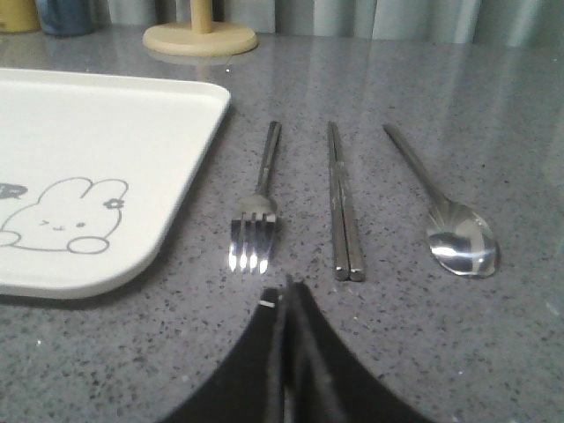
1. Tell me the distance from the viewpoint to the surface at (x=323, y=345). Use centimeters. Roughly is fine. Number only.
8
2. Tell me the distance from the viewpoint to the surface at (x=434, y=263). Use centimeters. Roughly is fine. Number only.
22
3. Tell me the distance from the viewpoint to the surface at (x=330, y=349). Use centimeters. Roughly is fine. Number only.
8
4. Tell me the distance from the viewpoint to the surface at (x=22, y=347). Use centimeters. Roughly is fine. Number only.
17
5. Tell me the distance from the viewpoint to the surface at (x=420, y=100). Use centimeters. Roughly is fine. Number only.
42
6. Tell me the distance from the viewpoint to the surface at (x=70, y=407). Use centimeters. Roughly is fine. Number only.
15
